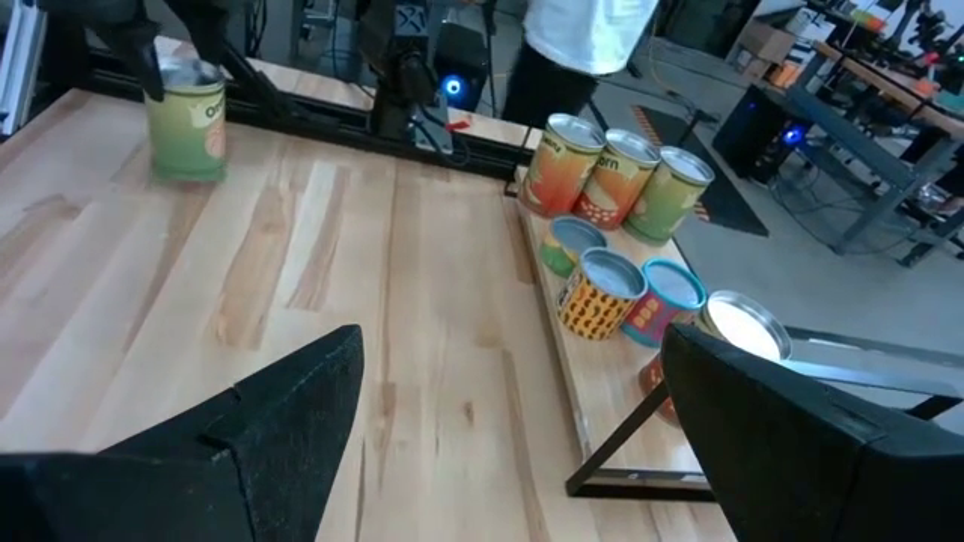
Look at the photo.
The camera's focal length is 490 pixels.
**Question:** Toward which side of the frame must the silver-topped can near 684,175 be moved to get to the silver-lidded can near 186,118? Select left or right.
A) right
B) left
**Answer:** B)

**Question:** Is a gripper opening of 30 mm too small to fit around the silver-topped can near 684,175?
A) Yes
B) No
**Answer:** A)

